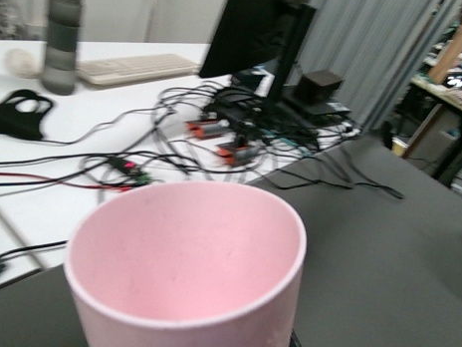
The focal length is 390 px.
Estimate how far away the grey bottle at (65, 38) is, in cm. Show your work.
Actual span ≈ 6.1 cm
Edges: (46, 37), (77, 40)
Span in pixels = √((77 - 46)² + (40 - 37)²) = 31 px
Distance = focal length × actual span / span in pixels = 390 × 6.1 / 31 = 76.7 cm
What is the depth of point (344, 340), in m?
0.60
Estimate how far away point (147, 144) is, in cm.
83.1
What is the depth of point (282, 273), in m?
0.12
